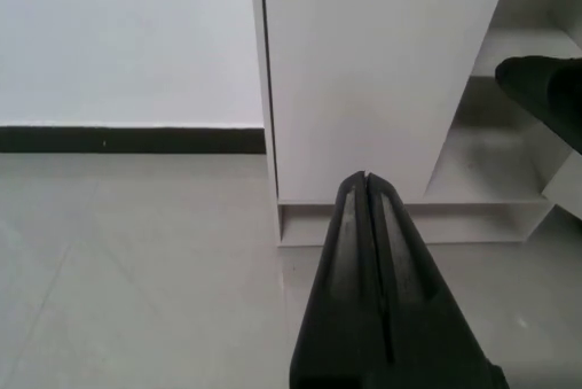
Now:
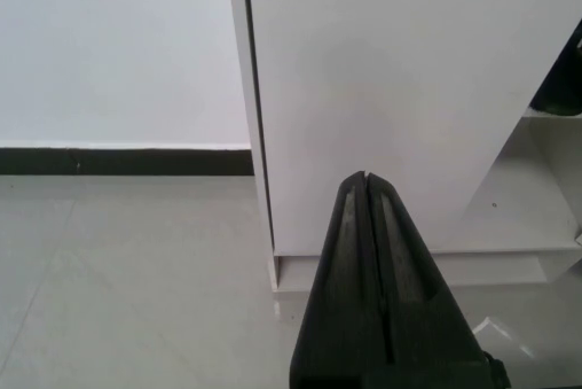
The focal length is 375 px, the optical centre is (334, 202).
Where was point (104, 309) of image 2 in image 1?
[130, 261]
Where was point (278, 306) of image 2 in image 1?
[282, 261]
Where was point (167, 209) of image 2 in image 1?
[183, 181]
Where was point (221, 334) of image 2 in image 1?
[233, 281]
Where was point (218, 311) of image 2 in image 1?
[230, 263]
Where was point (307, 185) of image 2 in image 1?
[307, 130]
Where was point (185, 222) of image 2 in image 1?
[199, 191]
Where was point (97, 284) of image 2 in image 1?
[123, 241]
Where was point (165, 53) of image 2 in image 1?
[185, 40]
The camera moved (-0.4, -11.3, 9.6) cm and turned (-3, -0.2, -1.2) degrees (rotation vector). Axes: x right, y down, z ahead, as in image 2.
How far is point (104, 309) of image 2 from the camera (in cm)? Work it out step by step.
In image 1: (130, 261)
Lens distortion: small
Without the rotation = (130, 261) rotated by (3, 0.2, 1.2) degrees = (132, 237)
Disparity in y = 237 - 309 = -72 px
Pixels from centre = 237 - 202 = 35 px
Depth = (focal length * move down - pixels from centre * move ahead) / disparity = (375 * (-11.3) - 35 * 9.6) / (-72) = (-4237.5 - 336) / (-72) = -4573.5 / (-72) = 63.5 cm
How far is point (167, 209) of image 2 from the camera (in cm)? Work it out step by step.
In image 1: (183, 181)
Lens distortion: small
Without the rotation = (183, 181) rotated by (3, 0.2, 1.2) degrees = (185, 158)
Disparity in y = 158 - 209 = -51 px
Pixels from centre = 158 - 202 = -44 px
Depth = (focal length * move down - pixels from centre * move ahead) / disparity = (375 * (-11.3) - (-44) * 9.6) / (-51) = (-4237.5 - (-422.4)) / (-51) = -3815.1 / (-51) = 74.8 cm
